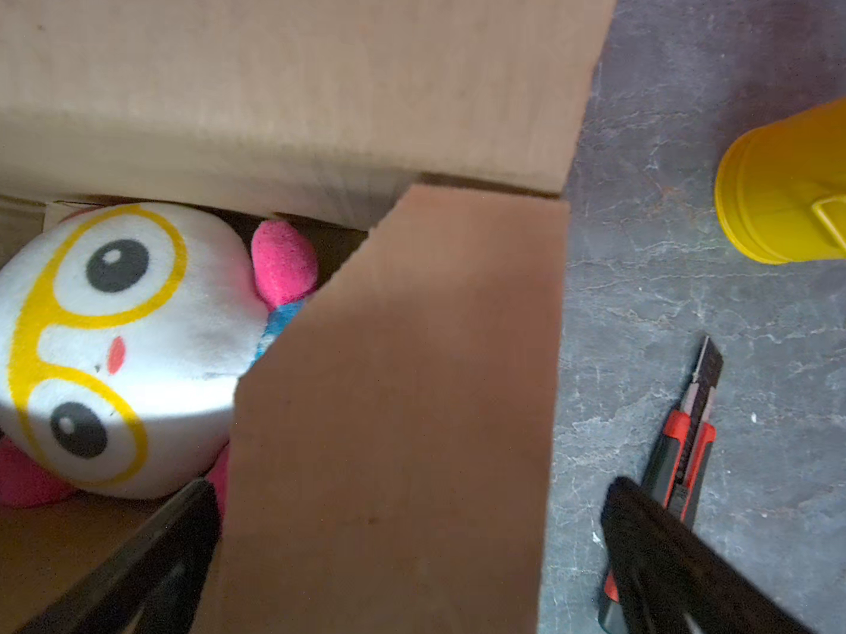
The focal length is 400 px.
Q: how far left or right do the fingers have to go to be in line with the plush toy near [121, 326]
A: 10.2 centimetres to the left.
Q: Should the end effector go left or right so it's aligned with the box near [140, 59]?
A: I'm going with left.
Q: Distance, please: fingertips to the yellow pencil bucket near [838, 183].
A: Estimated at 27.3 centimetres.
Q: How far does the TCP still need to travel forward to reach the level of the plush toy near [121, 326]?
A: About 6.3 centimetres along the axis.
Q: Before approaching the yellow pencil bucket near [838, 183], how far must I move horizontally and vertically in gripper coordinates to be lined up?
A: Go 22.9 centimetres to the right and 3.3 centimetres up.
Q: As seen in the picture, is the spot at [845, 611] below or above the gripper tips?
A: In the picture, the spot at [845, 611] is below the gripper tips.
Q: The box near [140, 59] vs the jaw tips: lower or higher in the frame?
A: In the frame, the box near [140, 59] appears higher than the jaw tips.
